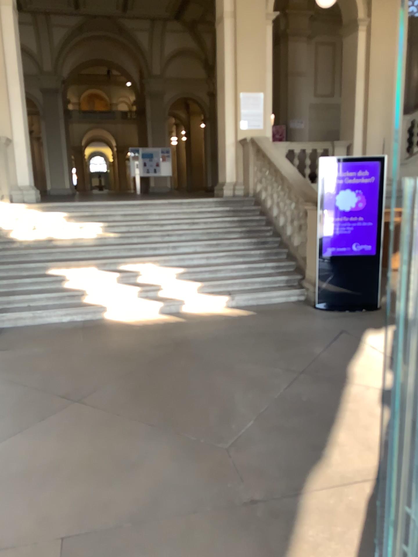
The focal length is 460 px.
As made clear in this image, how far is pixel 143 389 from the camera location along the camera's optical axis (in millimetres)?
3461

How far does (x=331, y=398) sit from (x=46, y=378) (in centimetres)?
224

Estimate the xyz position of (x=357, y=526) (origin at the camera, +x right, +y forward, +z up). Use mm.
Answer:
(671, 2053, -1146)

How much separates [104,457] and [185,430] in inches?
20.4

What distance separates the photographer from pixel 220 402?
10.6 ft

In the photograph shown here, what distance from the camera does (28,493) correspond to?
2.31m

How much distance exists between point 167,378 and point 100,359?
79 centimetres

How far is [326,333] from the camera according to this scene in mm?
4629

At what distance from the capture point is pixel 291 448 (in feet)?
8.73

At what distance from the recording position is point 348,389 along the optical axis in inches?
134

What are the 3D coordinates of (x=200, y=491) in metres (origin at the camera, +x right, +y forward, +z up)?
(-0.04, 2.30, -1.11)

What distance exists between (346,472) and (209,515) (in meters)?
0.80

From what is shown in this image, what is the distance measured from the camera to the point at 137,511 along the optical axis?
218cm

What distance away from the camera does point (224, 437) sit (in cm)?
278

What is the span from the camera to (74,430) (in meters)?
2.89

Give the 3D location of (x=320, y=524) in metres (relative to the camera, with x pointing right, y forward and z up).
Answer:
(0.51, 2.06, -1.14)
